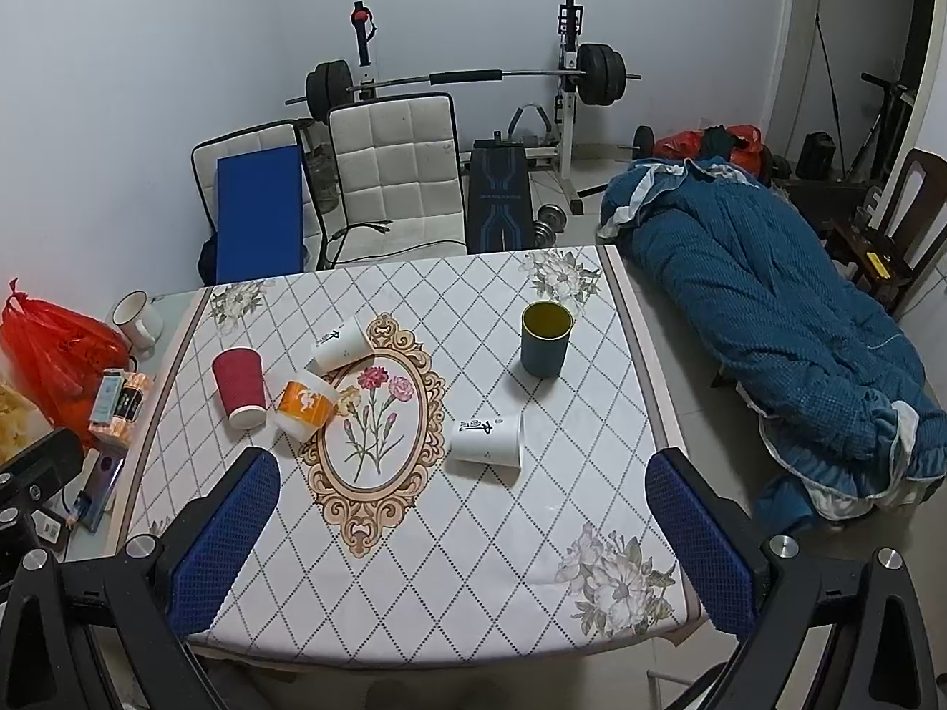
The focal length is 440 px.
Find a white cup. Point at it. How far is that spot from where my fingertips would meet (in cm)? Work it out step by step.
Where the fingertips would meet: at (464, 446), depth ≈ 12.9 cm
White cup: at (487, 441), depth ≈ 53.9 cm
Forward = object depth - fingertip depth = 53.9 - 12.9 = 41.0 cm
Right of the fingertips ≈ 3.3 cm
Down from the fingertips ≈ 11.0 cm
Total distance = √(forward² + right² + down²) = √(41.0² + 3.3² + 11.0²) = 42.6 cm
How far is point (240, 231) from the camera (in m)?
1.249
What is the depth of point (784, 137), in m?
2.268
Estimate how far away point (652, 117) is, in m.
2.302
